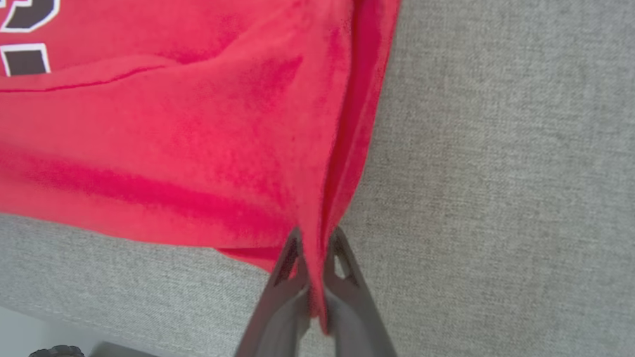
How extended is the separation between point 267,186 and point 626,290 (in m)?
0.12

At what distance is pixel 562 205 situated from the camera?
0.11 metres

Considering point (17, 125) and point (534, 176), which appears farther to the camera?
point (17, 125)

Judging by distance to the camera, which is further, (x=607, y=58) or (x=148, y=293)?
(x=148, y=293)

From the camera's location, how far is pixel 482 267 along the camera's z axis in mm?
115

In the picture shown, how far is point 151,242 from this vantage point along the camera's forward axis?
143mm

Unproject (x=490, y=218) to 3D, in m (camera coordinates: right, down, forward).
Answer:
(0.059, 0.014, 0.115)

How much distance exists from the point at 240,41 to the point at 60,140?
0.08m

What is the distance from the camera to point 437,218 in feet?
0.39

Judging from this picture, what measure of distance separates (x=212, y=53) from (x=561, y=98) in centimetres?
12.3

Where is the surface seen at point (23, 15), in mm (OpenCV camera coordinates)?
(-127, -71, 151)

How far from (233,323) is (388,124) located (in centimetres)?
10.1

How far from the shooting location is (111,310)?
0.15 m

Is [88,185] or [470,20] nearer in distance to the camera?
[470,20]

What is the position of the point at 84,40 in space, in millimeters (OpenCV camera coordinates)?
(-96, -57, 145)

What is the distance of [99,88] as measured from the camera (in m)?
0.14

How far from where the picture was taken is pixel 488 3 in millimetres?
116

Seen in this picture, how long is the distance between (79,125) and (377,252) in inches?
4.94

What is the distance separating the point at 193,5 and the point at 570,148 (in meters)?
0.14

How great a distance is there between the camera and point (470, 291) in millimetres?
116

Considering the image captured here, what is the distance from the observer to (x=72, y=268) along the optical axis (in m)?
0.16
